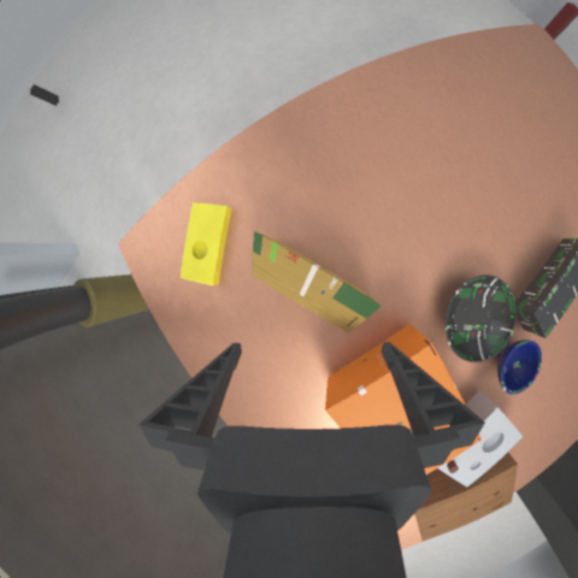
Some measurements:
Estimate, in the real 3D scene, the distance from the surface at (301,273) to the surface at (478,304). 9.4 inches
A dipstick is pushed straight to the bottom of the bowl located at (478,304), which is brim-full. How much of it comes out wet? 1.0 inches
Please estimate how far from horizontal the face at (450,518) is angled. 0°
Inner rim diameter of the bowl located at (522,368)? 2.8 inches
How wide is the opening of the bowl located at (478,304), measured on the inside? 4.3 inches
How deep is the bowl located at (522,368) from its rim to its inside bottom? 1.3 inches
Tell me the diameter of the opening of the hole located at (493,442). 1.5 inches
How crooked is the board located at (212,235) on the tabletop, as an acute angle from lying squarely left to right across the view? 79°
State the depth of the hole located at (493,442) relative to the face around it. 0.5 inches
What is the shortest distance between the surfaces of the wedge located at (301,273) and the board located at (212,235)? 1.7 inches
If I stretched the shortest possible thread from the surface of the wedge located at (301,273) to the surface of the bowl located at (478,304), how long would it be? 3.6 inches
